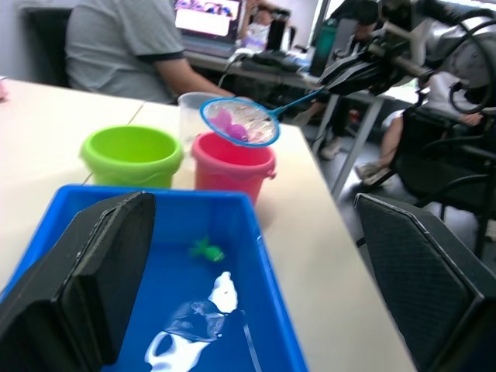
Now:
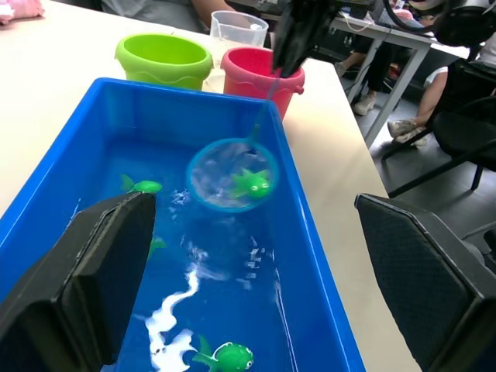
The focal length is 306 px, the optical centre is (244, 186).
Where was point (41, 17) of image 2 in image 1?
[5, 100]
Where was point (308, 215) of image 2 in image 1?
[292, 338]
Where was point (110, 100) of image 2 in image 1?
[77, 207]
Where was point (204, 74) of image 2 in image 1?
[175, 167]
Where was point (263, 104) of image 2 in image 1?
[235, 196]
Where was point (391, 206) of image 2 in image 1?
on the gripper
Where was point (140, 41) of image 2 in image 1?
[108, 137]
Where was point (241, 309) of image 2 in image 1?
out of view
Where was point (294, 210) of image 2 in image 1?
[276, 330]
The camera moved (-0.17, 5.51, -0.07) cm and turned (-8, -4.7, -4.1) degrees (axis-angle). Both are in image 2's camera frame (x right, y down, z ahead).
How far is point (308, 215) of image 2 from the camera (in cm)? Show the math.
Same point in image 1: (292, 338)
Lens distortion: small
With the camera's turn undone = (292, 338) rotated by (8, 4.7, 4.1) degrees = (305, 293)
Shift in y = 293 - 215 = 78 px
Pixels from centre = 293 - 186 = 107 px
Depth = (focal length * move down - pixels from centre * move ahead) / shift = (306 * 5.51 - 107 * (-0.07)) / 78 = (1686.06 - (-7.49)) / 78 = 1693.55 / 78 = 21.7 cm
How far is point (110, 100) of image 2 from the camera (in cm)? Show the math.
Same point in image 1: (77, 207)
Lens distortion: small
With the camera's turn undone = (77, 207) rotated by (8, 4.7, 4.1) degrees = (108, 154)
Shift in y = 154 - 100 = 54 px
Pixels from centre = 154 - 186 = -32 px
Depth = (focal length * move down - pixels from centre * move ahead) / shift = (306 * 5.51 - (-32) * (-0.07)) / 54 = (1686.06 - 2.24) / 54 = 1683.82 / 54 = 31.2 cm
